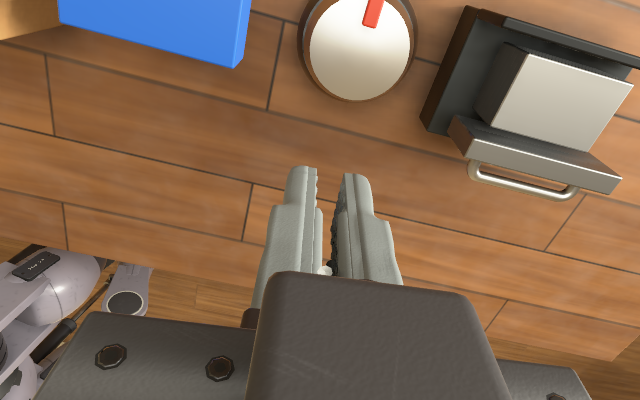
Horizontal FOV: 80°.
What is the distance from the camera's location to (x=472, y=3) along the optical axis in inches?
13.59

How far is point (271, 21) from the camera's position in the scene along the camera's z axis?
35.7cm

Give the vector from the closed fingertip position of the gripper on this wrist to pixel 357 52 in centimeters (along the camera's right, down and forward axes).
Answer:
(3.0, -12.3, 16.2)

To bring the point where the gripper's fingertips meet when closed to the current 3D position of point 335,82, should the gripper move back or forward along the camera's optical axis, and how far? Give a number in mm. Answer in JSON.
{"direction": "forward", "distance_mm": 178}

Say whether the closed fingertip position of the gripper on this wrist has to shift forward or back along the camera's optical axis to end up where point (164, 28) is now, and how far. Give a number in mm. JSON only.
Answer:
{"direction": "forward", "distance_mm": 102}

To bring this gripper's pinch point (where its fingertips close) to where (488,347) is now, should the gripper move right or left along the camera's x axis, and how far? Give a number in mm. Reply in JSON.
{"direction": "right", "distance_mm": 20}

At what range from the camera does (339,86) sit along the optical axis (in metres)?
0.338

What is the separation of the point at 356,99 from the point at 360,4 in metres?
0.077

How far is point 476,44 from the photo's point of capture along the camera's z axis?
1.069 feet

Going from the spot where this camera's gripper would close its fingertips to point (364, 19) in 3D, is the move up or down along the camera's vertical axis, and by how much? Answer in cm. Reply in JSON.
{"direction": "up", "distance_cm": 14.0}

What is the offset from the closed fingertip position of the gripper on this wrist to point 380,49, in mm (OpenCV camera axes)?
(49, -125, 161)

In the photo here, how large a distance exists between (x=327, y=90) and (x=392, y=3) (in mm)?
87

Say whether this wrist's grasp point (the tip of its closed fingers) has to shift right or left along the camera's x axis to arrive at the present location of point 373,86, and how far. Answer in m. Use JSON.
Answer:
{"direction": "right", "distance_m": 0.045}

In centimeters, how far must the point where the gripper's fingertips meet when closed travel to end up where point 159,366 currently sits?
10.3

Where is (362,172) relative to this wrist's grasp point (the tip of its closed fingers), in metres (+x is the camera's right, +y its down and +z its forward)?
(0.047, -0.031, 0.280)

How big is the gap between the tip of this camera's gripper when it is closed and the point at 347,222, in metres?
0.036

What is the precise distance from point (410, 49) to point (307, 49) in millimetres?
88

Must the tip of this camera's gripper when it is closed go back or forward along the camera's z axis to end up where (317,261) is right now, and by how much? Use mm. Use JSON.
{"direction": "back", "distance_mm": 52}

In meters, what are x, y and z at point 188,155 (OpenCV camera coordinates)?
(-0.148, -0.050, 0.433)

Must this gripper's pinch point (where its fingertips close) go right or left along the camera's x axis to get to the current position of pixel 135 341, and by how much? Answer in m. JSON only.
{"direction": "left", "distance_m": 0.034}
